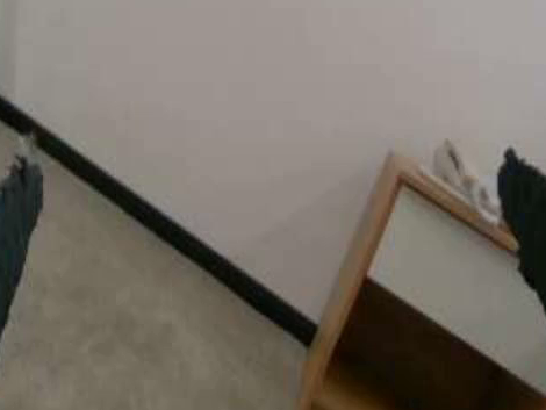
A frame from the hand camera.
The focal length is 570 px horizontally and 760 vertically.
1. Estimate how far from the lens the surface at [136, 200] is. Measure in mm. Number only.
1498
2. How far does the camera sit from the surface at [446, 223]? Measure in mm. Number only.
1043
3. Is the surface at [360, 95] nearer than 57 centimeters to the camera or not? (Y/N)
N.
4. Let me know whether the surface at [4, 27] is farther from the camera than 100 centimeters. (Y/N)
Y.
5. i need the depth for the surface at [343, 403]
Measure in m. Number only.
1.150
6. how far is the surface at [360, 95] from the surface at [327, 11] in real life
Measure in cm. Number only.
17.2
